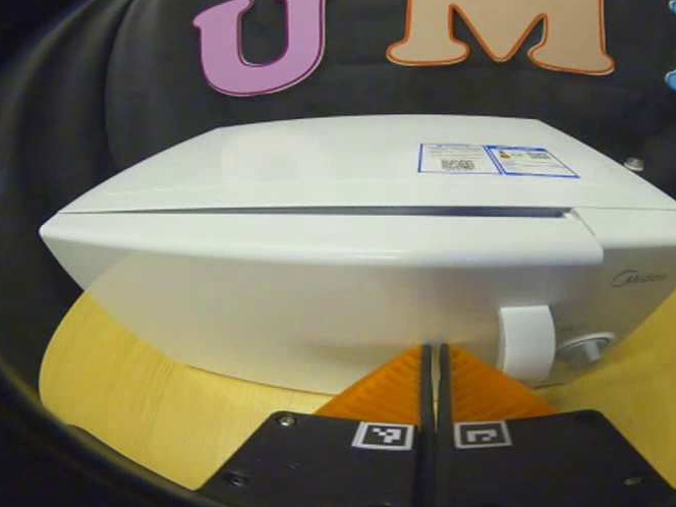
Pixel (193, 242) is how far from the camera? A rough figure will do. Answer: 123 mm
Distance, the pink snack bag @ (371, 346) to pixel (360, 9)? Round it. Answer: This image doesn't seem to have a pink snack bag in it.
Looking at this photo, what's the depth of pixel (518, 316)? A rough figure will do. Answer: 111 mm
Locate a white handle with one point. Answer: (526, 345)
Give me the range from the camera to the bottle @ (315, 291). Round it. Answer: There isn't a bottle in this view.
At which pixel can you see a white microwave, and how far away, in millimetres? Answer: (352, 266), 107 mm
